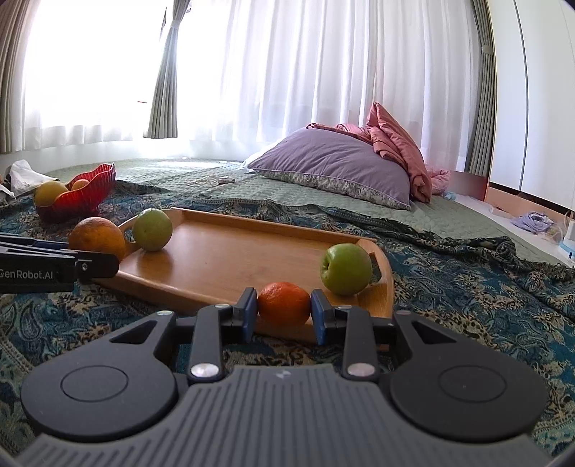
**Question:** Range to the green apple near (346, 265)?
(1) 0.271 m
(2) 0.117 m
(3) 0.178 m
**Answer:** 1

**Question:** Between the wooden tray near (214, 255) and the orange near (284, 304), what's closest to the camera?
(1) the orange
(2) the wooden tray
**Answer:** 1

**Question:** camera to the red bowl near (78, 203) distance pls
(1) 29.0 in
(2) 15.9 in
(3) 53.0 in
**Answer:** 2

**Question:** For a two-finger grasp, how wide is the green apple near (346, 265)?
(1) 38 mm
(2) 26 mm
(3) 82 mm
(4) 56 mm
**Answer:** 4

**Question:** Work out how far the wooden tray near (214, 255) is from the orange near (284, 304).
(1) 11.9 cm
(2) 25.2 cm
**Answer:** 2

